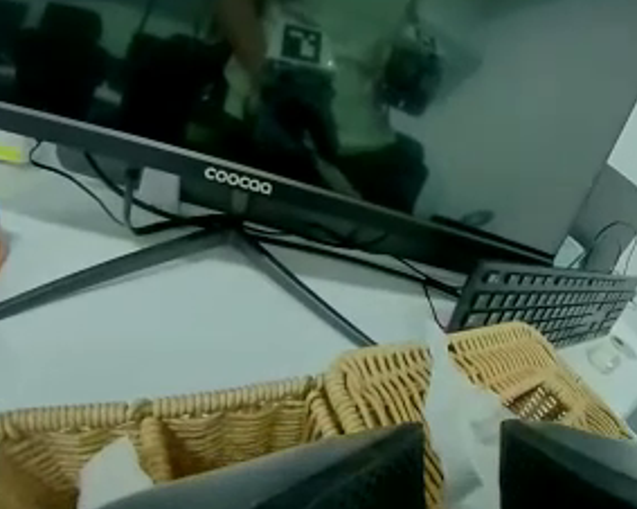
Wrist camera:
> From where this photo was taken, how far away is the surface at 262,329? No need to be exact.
Somewhere near 0.28 metres.
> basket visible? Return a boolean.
True
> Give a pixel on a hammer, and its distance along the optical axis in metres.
There isn't a hammer in this view.
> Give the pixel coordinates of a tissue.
444,368
